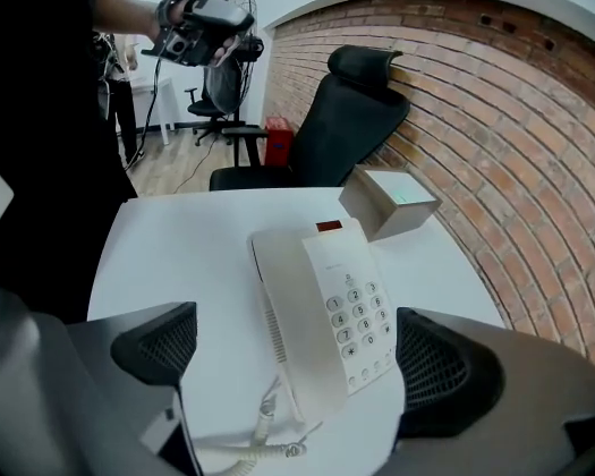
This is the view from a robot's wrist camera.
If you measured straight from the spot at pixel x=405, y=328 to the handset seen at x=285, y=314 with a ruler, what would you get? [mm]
102
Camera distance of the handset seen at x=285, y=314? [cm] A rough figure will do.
15
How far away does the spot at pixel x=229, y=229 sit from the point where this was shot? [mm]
279
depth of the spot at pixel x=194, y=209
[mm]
285
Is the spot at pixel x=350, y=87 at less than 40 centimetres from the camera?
no
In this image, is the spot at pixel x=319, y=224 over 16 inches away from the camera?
no
